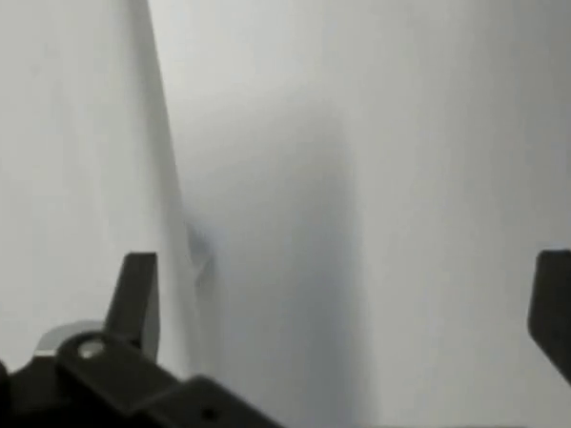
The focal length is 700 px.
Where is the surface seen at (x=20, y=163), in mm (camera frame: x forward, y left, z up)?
(256, 100, 19)

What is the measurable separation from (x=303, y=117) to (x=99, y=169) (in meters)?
0.088

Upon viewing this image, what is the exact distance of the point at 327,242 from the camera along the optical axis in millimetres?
296

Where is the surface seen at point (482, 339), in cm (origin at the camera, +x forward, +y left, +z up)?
(28.2, -7.6, -4.9)

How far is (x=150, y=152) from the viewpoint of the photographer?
0.788 ft

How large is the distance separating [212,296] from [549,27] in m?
0.181

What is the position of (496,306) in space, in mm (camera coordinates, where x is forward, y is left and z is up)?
(276, -79, -35)

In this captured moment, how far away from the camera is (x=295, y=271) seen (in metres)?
0.307

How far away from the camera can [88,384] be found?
0.342ft

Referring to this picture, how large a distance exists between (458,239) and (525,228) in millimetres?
24

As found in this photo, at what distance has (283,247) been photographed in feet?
1.002

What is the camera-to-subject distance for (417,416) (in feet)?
0.991

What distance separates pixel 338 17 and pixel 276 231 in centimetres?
9.3

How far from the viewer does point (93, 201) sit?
0.820 ft

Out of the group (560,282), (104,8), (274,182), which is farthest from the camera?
(274,182)

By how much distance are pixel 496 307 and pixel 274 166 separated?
103mm

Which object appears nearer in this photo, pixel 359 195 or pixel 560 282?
pixel 560 282

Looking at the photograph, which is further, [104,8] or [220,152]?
[220,152]

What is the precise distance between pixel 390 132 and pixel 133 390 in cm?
19.0

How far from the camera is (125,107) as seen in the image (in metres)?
0.235

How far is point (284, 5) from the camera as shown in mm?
276

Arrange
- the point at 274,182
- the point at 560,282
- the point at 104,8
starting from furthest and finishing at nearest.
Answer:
the point at 274,182 > the point at 104,8 > the point at 560,282
